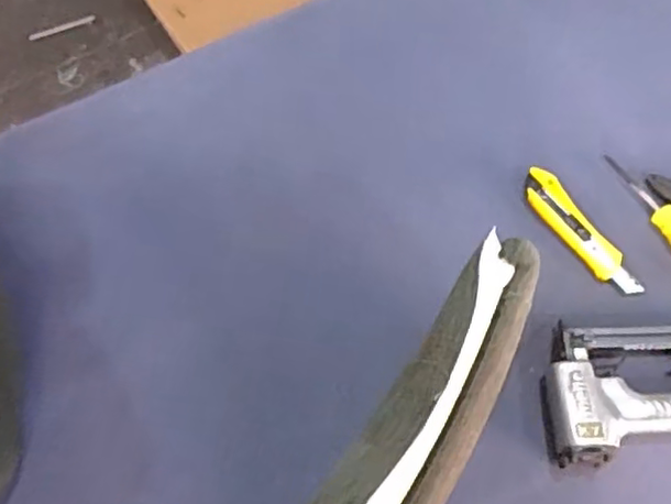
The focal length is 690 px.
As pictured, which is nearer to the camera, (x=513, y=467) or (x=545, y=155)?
(x=513, y=467)

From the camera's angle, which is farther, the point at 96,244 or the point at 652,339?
the point at 96,244

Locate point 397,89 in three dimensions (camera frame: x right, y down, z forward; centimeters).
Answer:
(7.7, -20.2, 87.2)

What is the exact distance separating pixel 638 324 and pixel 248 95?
1.717ft

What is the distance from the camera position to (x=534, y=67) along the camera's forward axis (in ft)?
2.787

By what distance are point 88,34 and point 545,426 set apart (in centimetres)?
164.4

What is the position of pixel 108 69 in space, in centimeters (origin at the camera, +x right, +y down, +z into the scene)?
(-60.4, -48.3, 185.4)

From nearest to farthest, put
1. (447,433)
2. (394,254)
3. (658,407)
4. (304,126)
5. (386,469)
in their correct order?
(386,469)
(447,433)
(658,407)
(394,254)
(304,126)

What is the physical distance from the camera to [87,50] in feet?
6.046

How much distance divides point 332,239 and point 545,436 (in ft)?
1.013

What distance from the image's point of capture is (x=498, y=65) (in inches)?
33.73

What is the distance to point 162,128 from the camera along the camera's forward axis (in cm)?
87.2

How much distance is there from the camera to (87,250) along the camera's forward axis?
77.7cm

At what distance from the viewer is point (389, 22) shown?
904 mm

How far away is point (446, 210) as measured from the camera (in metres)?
0.783

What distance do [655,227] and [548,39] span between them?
286 millimetres

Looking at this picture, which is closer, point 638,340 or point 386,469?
point 386,469

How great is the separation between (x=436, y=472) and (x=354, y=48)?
598 millimetres

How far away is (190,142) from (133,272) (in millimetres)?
190

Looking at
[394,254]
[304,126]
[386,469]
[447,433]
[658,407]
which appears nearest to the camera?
[386,469]

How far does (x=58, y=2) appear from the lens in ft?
6.344

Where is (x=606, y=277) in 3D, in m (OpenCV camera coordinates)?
(0.275, 0.026, 0.707)

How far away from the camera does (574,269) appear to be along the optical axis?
0.721 meters
